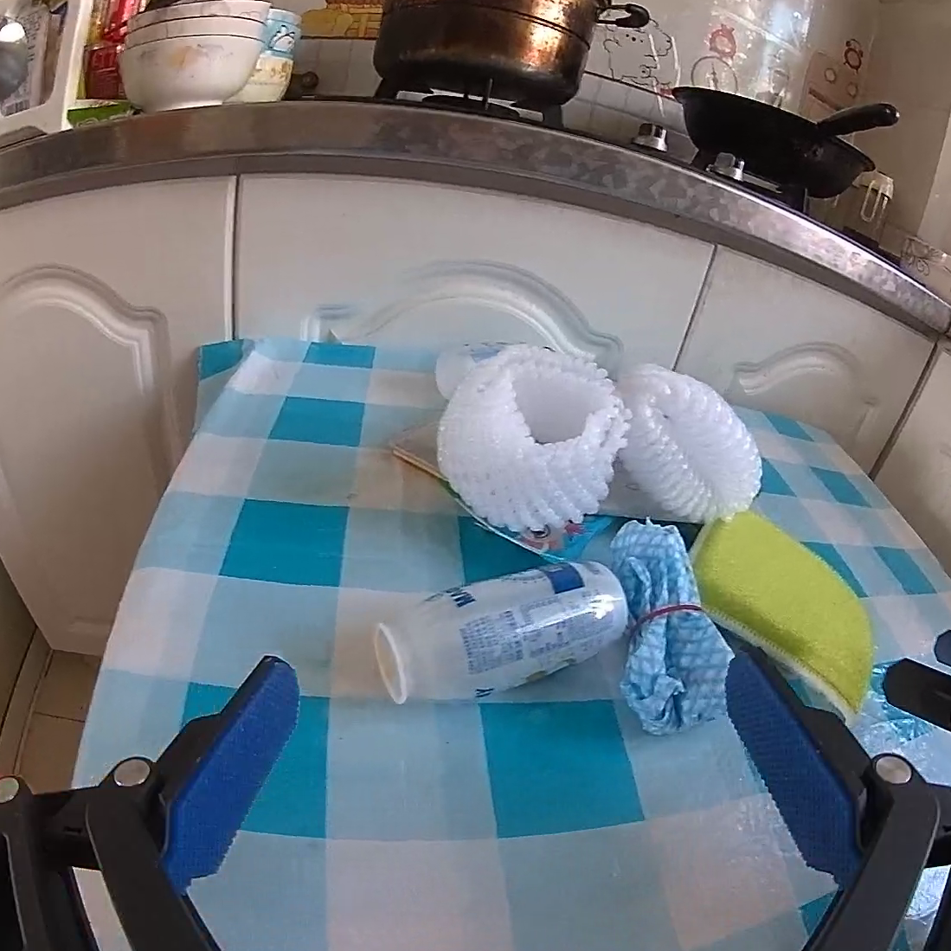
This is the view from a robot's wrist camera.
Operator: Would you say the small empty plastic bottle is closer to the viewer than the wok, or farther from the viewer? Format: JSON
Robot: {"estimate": "closer"}
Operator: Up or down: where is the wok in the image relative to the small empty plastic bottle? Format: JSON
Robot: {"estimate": "up"}
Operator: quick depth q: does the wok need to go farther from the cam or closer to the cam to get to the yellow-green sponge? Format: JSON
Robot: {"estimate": "closer"}
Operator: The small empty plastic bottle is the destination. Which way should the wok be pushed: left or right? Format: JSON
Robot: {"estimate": "left"}
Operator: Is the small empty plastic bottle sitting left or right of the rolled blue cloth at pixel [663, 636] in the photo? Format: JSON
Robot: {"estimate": "left"}
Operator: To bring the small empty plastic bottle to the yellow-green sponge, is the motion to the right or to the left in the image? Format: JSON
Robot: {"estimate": "right"}
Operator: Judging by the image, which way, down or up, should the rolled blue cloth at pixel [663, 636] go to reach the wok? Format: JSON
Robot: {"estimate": "up"}
